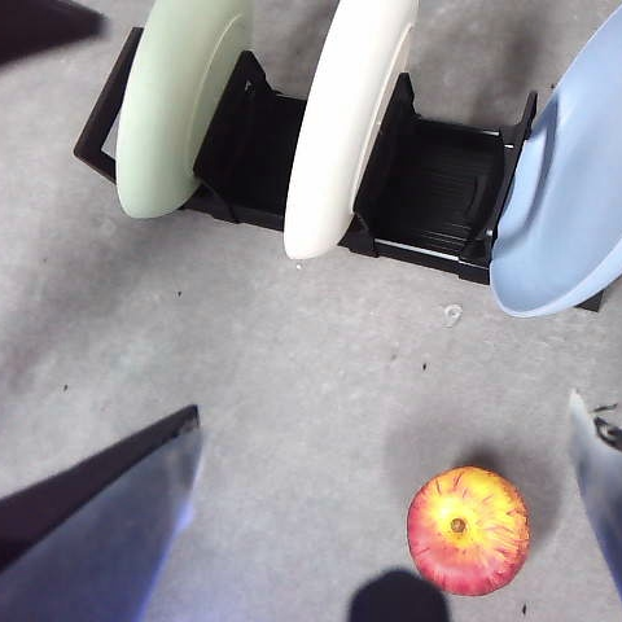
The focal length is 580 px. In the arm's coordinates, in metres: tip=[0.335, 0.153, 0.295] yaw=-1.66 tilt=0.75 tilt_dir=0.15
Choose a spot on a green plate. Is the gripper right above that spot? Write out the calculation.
Green plate: pixel (179, 91)
Spot straight below the gripper: (477, 490)
Offset right in the picture ≈ -0.156 m
Offset up in the picture ≈ 0.220 m
Picture right, in the arm's axes = (cos(yaw), sin(yaw)) = (cos(-1.66), sin(-1.66)) = (-0.089, -0.996)
Picture up, in the arm's axes = (-sin(yaw), cos(yaw)) = (0.996, -0.089)
Move = offset right * picture right + offset up * picture up = -0.156 * (-0.089, -0.996) + 0.220 * (0.996, -0.089) = (0.233, 0.136) m
Target = tip + move = (0.335, 0.153) + (0.233, 0.136) = (0.568, 0.289) m
Length of the move = sqrt(0.233^2 + 0.136^2) = 0.270 m
Lined up (within 0.02 m)? 0.270 >= 0.02, so no
